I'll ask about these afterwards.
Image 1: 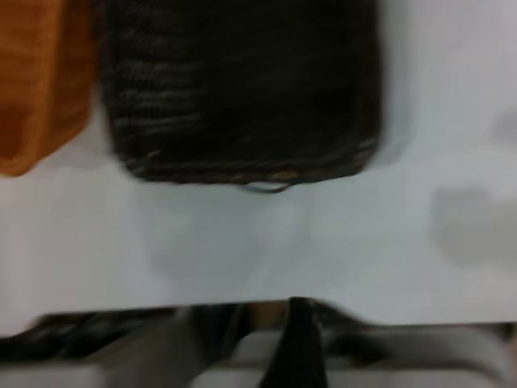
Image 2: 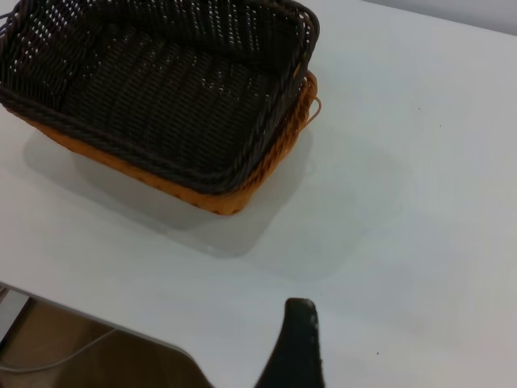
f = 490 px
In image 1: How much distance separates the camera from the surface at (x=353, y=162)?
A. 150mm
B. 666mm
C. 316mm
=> C. 316mm
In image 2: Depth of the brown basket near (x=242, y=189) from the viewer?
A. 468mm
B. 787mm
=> A. 468mm
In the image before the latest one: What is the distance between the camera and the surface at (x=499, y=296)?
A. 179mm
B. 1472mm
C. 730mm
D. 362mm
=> D. 362mm
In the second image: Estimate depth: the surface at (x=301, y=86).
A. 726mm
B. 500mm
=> B. 500mm
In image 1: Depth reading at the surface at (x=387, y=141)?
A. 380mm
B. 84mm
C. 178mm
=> A. 380mm
